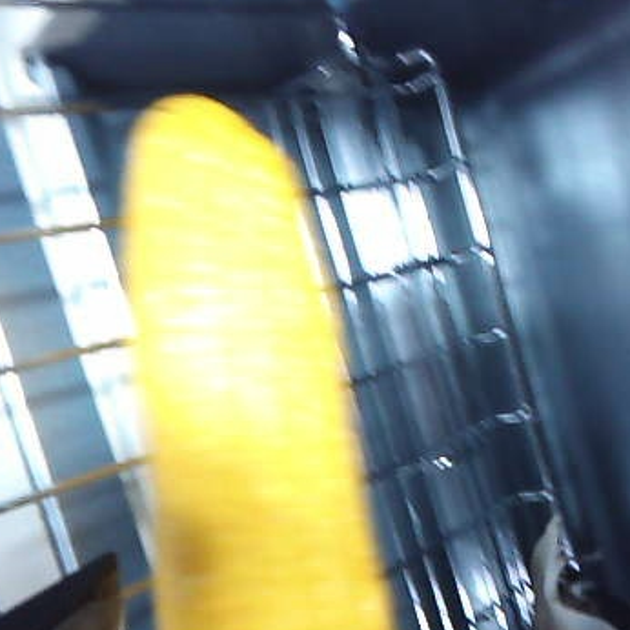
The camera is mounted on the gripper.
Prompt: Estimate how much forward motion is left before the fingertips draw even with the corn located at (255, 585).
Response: 11 mm

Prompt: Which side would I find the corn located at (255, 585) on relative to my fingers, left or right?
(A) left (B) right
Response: (A)

